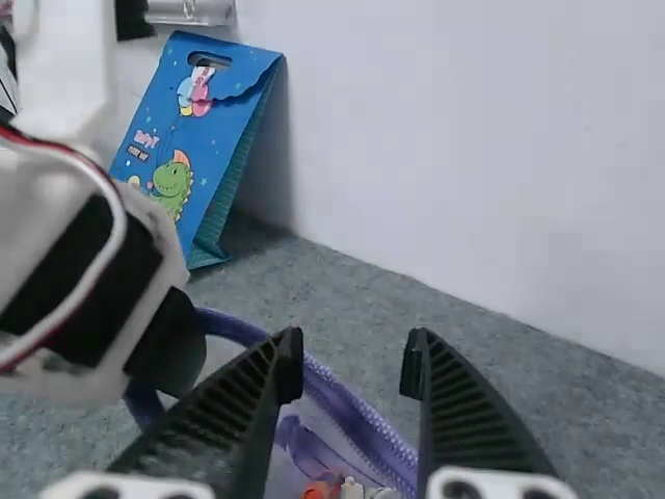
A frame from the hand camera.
Which is further into the scene, point x=533, y=76 or point x=355, y=160?
=> The more distant is point x=355, y=160.
How far back from the lens is point x=245, y=117? No need to be exact.
=> About 50cm.
I'm trying to tell which is farther from the camera, point x=264, y=95 or point x=633, y=373.
=> Probably point x=264, y=95.
Which one's further back, point x=613, y=72 or point x=238, y=366?
=> Point x=613, y=72 is the farther one.
Determine the distance from point x=264, y=95 to point x=355, y=160. No need to be exact.
=> They're about 12cm apart.
